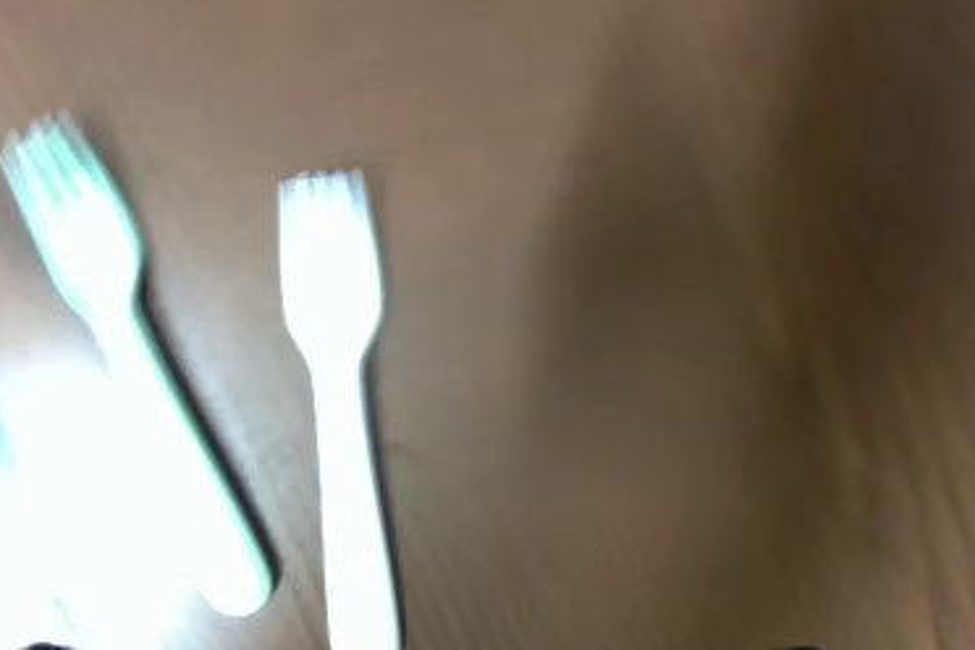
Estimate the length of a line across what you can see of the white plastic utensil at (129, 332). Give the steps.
True size ~ 16.6 cm
Opposite edges: (36, 124), (253, 610)
Apparent size = sqrt((253 - 36)**2 + (610 - 124)**2) = 532 px
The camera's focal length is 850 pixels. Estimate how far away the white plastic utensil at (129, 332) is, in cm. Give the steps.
Depth = focal length * true size / apparent size = 850 * 16.6 / 532 = 26.5 cm
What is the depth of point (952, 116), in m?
0.263
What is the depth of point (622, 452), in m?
0.276
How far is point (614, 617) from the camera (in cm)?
28.5
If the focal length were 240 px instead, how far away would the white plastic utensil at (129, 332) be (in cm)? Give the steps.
Depth = focal length * true size / apparent size = 240 * 16.6 / 532 = 7.5 cm
